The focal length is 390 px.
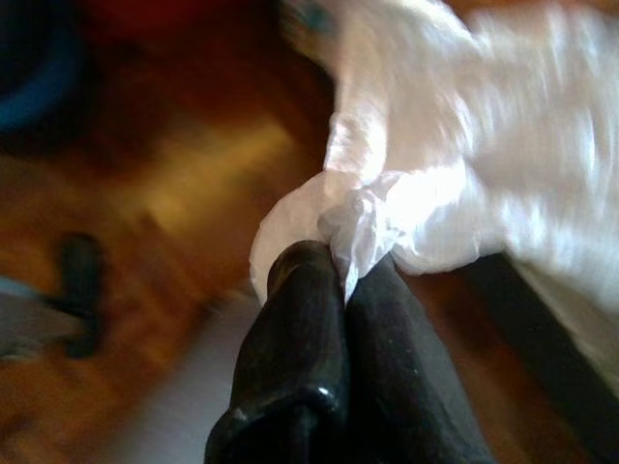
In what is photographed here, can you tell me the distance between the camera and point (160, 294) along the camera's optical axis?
28.32 inches

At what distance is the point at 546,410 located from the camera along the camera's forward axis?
2.787 feet

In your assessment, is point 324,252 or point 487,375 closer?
point 324,252

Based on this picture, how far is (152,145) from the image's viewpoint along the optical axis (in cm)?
85.3

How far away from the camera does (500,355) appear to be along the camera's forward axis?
84.6 cm

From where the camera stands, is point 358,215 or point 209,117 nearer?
point 358,215

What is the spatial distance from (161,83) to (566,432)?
1.181 meters

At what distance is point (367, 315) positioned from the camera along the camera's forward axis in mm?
64

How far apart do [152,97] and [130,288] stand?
1.403 feet

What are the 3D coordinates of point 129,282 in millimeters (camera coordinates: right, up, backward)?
(-330, -103, -726)

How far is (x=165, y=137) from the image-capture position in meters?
0.859

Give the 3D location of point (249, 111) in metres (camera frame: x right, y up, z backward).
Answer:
(-0.129, 0.263, -0.879)

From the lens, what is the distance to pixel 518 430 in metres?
0.851

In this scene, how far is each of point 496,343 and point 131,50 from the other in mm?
1025

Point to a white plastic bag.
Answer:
[435,192]

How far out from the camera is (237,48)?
2.861 feet

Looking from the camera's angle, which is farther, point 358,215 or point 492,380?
point 492,380

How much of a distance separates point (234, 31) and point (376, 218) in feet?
3.021
